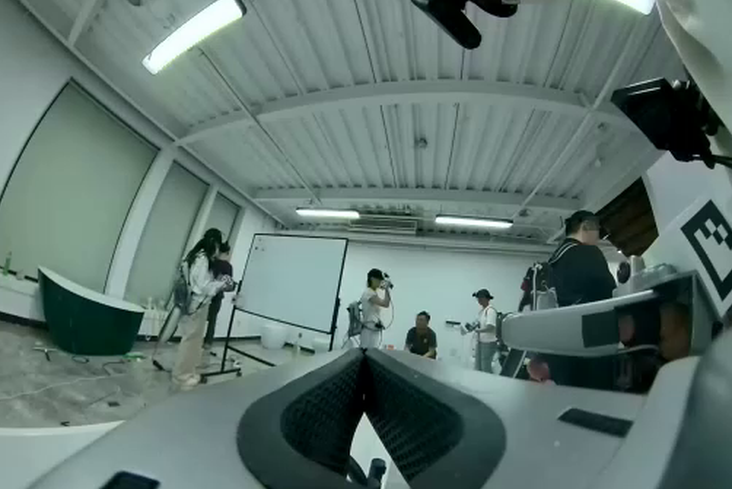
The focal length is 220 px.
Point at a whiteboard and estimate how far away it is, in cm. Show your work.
Position in the image: (293, 283)
Endpoints: (282, 321), (299, 237)
Apparent size = √((299 - 282)² + (321 - 237)²) = 86 px
Real size ≈ 109.8 cm
Distance from the camera = focal length × real size / apparent size = 220 × 109.8 / 86 = 280.9 cm
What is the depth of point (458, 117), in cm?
259.2
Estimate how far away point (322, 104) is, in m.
2.407
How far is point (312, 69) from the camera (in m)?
2.190
